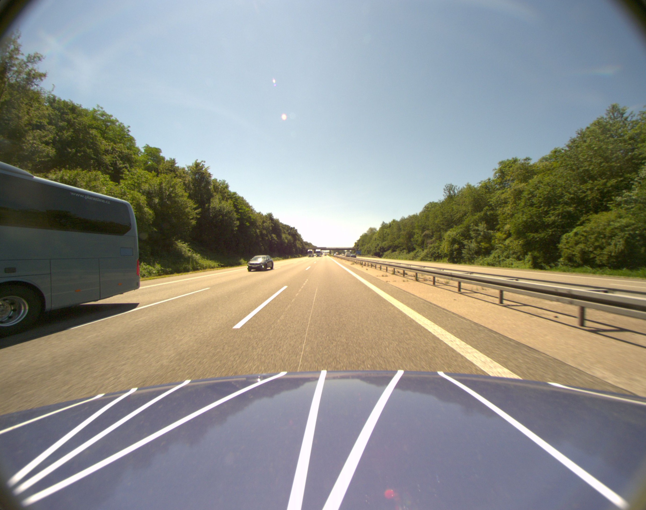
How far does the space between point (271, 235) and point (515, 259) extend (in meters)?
61.9

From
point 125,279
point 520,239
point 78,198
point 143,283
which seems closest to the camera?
point 78,198

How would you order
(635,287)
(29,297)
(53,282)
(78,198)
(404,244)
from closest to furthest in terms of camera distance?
(29,297) < (53,282) < (78,198) < (635,287) < (404,244)

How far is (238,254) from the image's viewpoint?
4546 cm

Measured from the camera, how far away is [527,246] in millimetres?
29191

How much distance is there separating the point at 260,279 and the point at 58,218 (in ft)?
34.0

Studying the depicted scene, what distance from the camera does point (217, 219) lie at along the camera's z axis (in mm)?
34320

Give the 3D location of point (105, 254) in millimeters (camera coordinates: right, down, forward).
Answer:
(-6370, -87, 6607)

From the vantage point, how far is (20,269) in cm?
476

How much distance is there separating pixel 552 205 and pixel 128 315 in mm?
38503

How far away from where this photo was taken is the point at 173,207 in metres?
25.5

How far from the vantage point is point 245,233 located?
4762 cm

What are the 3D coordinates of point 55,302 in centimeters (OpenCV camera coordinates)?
(-648, 107, 546)

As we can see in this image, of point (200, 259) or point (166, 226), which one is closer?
point (166, 226)

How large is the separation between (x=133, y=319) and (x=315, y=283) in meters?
8.04

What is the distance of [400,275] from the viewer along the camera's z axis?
15.8m

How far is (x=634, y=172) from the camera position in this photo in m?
22.6

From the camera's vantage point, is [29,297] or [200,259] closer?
[29,297]

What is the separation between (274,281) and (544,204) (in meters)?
32.7

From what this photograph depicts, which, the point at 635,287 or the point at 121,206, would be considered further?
the point at 635,287

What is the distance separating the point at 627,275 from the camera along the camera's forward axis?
18.3 metres

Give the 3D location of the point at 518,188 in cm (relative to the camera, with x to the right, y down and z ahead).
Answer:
(2878, -1014, 3355)

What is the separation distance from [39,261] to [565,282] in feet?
73.2
